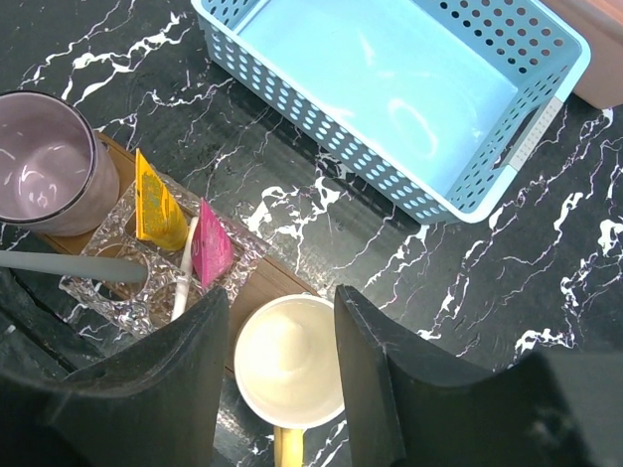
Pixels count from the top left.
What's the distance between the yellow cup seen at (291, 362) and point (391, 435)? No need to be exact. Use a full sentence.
Going straight from the yellow cup seen at (291, 362) to point (391, 435) covers 200 millimeters.

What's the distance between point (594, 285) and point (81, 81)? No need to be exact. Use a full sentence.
Going straight from point (594, 285) to point (81, 81) covers 547 millimeters.

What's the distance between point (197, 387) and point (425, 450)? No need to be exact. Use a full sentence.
Going straight from point (197, 387) to point (425, 450) covers 52 millimeters.

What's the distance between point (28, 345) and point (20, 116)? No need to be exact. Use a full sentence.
Going straight from point (28, 345) to point (20, 116) covers 193 millimeters.

